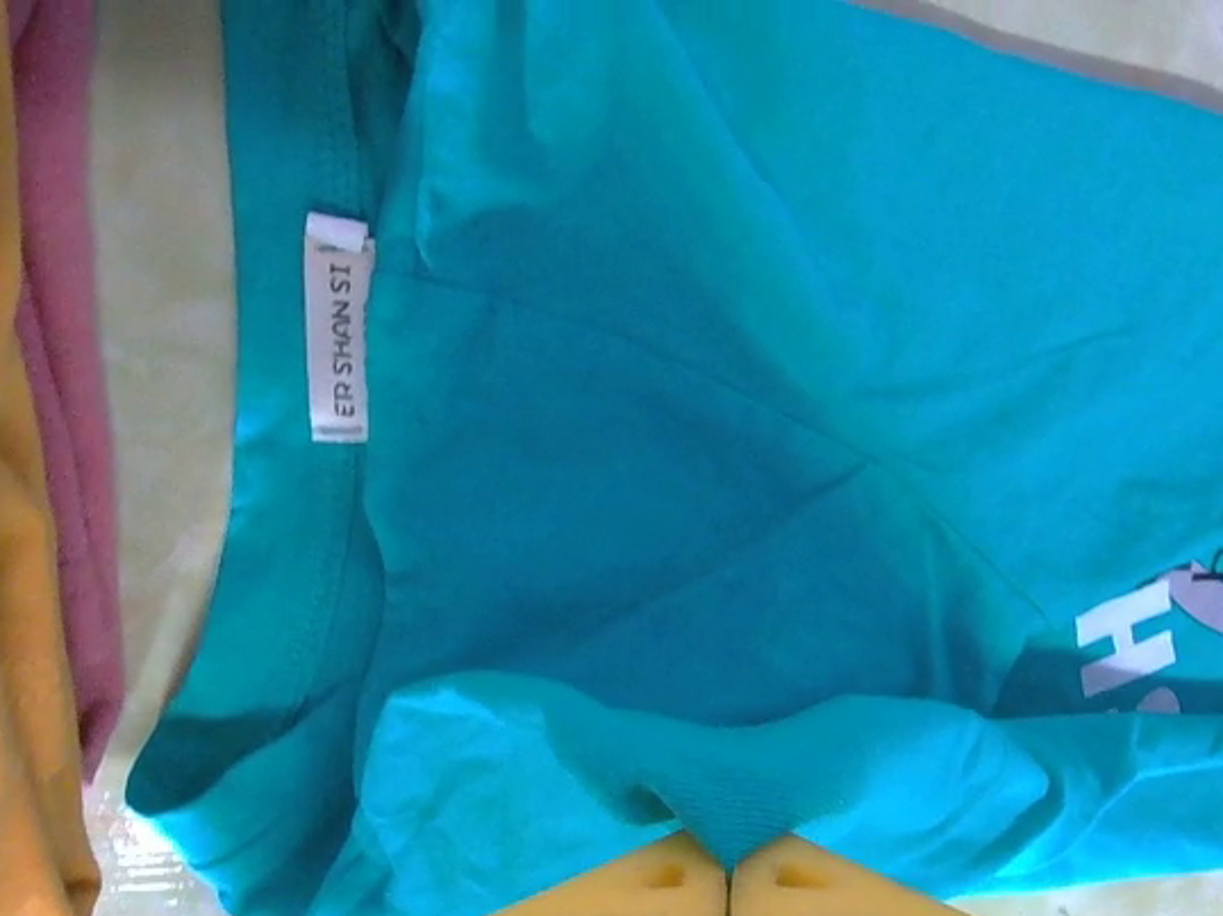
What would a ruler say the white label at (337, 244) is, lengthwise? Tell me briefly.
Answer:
Probably 43 mm.
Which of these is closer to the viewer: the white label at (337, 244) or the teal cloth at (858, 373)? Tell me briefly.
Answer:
The white label is closer to the camera.
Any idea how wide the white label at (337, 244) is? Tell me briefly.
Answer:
I'd estimate 11 mm.
